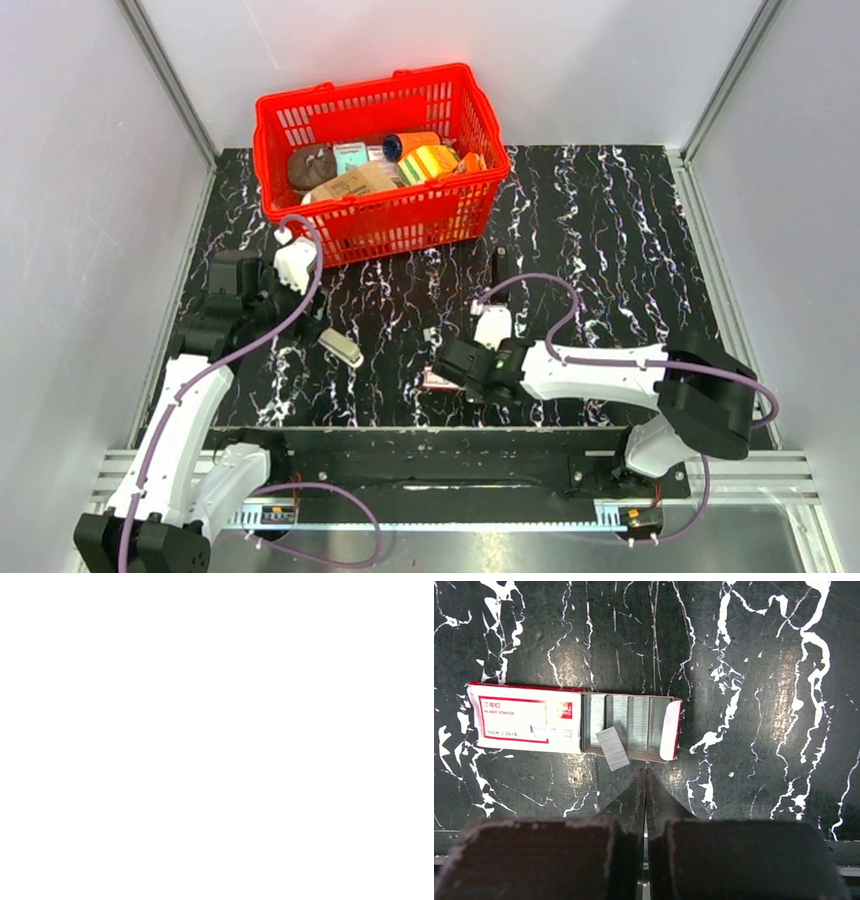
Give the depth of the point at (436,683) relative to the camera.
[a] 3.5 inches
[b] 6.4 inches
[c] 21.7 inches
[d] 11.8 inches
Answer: b
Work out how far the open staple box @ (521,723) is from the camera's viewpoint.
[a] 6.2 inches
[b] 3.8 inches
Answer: a
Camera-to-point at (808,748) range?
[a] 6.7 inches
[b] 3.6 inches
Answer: a
